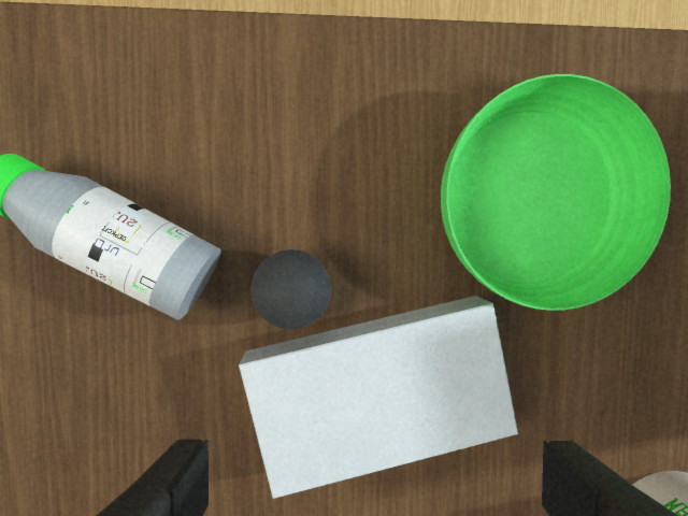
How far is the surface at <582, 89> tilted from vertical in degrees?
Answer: 9°
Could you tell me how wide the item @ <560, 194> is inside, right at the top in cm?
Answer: 12 cm
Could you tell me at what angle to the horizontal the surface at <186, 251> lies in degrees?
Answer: 46°
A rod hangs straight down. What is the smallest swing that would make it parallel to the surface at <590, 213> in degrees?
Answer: 90°
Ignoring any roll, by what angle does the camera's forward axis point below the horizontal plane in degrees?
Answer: 84°
